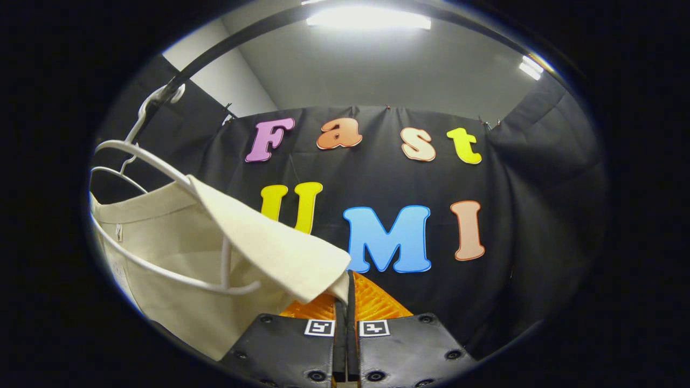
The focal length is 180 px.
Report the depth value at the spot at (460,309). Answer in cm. Approx. 48.9 centimetres
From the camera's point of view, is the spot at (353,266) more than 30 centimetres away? Yep
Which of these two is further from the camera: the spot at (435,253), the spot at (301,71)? The spot at (301,71)
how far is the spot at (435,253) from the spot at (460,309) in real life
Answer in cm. Approx. 36.9 centimetres
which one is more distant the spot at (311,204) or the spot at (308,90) The spot at (308,90)
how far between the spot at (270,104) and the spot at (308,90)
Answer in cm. Approx. 60.8 centimetres
